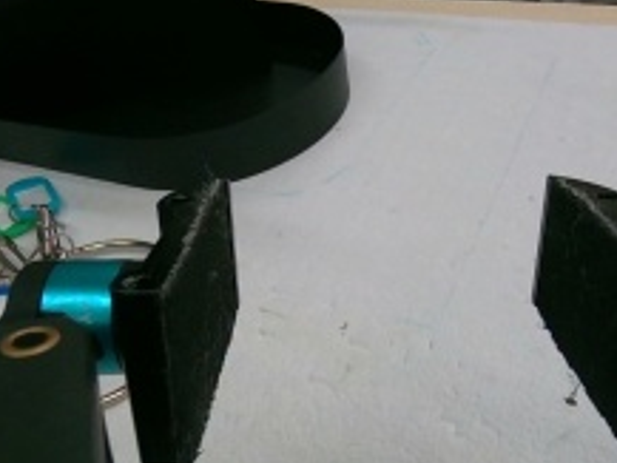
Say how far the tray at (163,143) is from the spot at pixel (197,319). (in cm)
21.3 cm
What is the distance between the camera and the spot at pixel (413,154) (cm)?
29.4 cm
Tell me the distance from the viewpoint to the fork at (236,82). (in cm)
This image doesn't seem to have a fork in it.
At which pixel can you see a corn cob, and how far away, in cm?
The camera can't see the corn cob from here.
